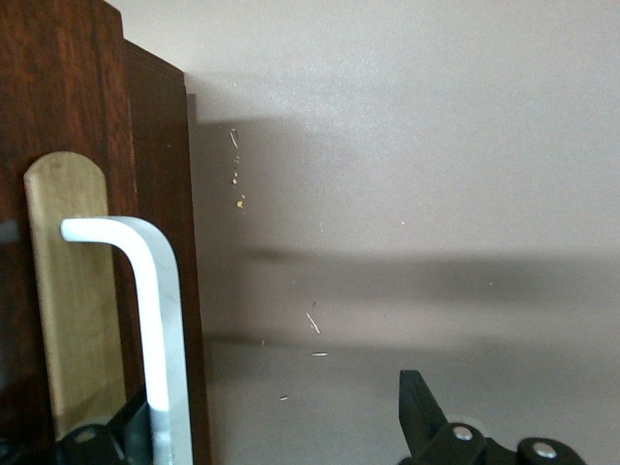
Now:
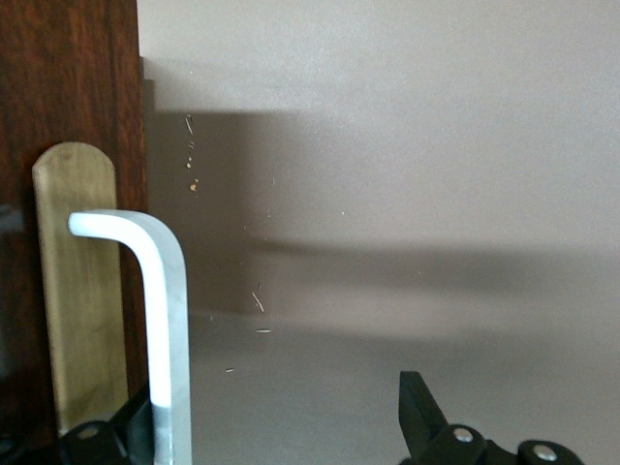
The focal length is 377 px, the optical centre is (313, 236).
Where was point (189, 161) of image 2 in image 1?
[235, 176]
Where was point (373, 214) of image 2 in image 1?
[436, 222]
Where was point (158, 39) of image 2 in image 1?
[199, 53]
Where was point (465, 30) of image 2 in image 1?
[531, 17]
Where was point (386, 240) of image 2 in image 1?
[451, 250]
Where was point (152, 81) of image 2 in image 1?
[194, 96]
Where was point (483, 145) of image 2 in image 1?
[557, 140]
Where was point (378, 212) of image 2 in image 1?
[441, 220]
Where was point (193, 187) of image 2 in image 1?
[239, 204]
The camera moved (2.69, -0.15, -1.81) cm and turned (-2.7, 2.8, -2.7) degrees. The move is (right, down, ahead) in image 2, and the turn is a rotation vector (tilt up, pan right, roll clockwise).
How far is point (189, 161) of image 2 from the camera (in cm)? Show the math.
In image 1: (235, 176)
Lens distortion: small
Corrected for the turn = (235, 176) rotated by (2.7, -2.8, 2.7) degrees = (218, 153)
Shift in x = 218 - 189 = 29 px
Pixels from centre = 218 - 313 = -95 px
Depth = (focal length * move right - pixels from centre * move ahead) / shift = (377 * 2.69 - (-95) * (-1.81)) / 29 = (1014.13 - 171.95) / 29 = 842.18 / 29 = 29.0 cm
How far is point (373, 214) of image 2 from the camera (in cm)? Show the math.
In image 1: (436, 222)
Lens distortion: small
Corrected for the turn = (436, 222) rotated by (2.7, -2.8, 2.7) degrees = (417, 210)
Shift in x = 417 - 373 = 44 px
Pixels from centre = 417 - 313 = 104 px
Depth = (focal length * move right - pixels from centre * move ahead) / shift = (377 * 2.69 - 104 * (-1.81)) / 44 = (1014.13 - (-188.24)) / 44 = 1202.37 / 44 = 27.3 cm
